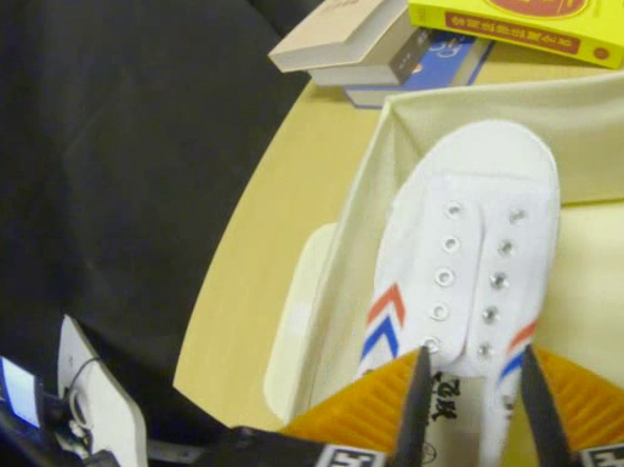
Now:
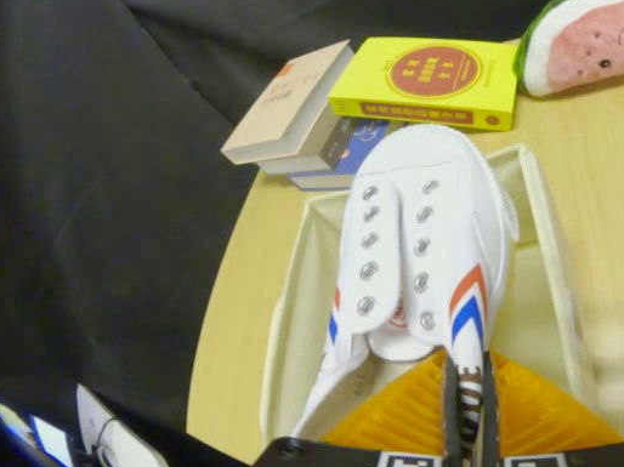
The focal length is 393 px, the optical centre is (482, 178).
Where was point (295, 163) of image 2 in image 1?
[356, 73]
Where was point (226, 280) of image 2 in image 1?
[249, 205]
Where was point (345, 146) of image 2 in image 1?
[419, 60]
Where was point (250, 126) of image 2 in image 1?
[307, 32]
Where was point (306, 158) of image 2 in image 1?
[371, 67]
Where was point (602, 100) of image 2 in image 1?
out of view
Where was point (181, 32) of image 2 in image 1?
out of view
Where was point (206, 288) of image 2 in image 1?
[225, 213]
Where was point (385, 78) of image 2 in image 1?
out of view
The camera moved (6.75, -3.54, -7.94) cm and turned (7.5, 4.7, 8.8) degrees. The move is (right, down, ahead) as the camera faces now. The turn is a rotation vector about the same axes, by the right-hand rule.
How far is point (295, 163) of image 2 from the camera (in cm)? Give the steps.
Match in image 1: (356, 73)
Lens distortion: too large to triangulate
Depth by eye ≈ 57.4 cm
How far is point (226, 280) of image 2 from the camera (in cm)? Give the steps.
Match in image 1: (249, 205)
Lens distortion: too large to triangulate
Depth by eye ≈ 53.8 cm
